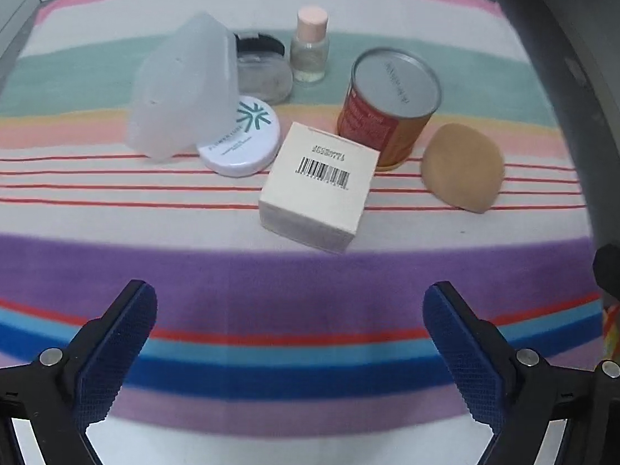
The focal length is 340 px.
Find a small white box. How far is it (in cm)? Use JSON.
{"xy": [314, 193], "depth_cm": 16.7}
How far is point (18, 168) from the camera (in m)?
0.215
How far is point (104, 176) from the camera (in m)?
0.215
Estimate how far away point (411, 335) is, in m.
0.180
